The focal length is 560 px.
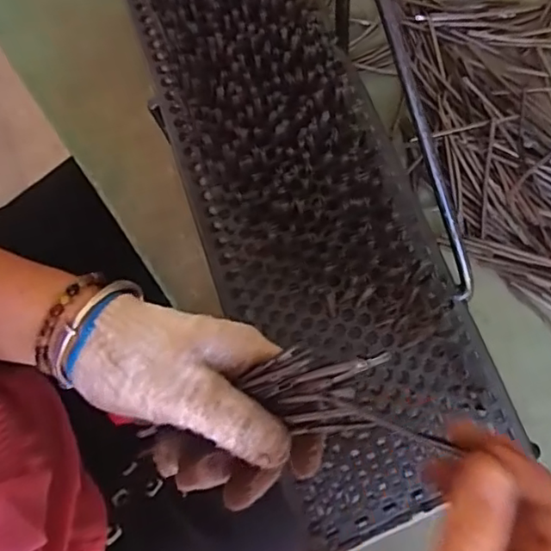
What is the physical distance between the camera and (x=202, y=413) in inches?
12.13

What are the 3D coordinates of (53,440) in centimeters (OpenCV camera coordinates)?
(-15.0, 10.8, 46.6)

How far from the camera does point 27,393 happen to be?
46.5 centimetres

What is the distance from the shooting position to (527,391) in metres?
0.420

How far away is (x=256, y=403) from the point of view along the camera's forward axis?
31.9cm

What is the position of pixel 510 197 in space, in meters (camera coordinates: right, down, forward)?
(0.191, -0.064, 0.426)

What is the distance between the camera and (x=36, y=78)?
0.534 metres

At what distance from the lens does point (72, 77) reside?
1.722 ft

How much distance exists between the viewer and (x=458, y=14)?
0.467m

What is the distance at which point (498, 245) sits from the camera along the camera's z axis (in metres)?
0.426

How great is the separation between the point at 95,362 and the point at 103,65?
1.035ft

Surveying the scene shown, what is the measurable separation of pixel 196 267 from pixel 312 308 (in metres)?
0.145

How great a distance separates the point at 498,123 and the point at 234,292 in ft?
0.816

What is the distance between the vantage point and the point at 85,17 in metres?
0.531

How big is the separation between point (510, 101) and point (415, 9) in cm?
12.6

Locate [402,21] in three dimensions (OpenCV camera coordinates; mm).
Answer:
(118, -234, 470)

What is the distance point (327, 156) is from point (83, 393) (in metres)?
0.189
